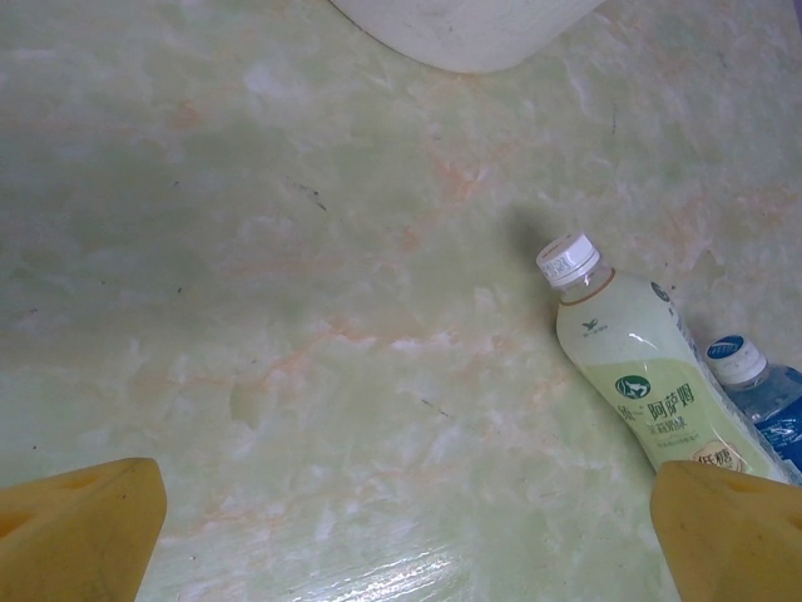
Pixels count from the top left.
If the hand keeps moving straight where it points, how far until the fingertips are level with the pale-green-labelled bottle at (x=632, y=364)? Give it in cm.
~14.2 cm.
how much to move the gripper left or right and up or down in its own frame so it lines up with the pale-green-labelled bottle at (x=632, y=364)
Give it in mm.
117 mm to the right and 82 mm down.
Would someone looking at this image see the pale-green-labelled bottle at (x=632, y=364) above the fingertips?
Yes.
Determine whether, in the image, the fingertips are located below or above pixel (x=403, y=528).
Above.
